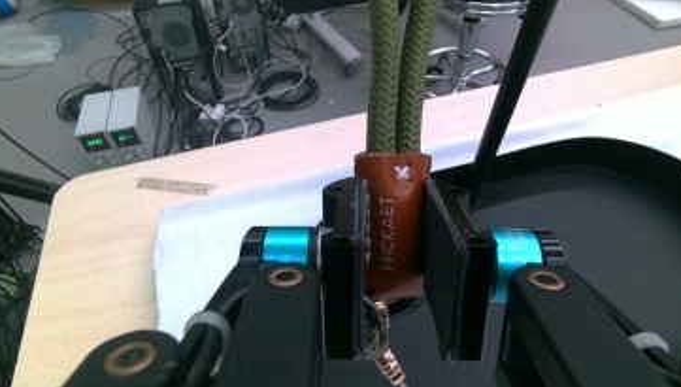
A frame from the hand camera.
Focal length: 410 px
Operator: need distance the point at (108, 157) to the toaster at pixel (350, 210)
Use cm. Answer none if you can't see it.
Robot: none
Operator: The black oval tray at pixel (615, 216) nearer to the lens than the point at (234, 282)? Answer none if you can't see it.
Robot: No.
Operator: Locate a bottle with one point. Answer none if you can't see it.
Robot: none
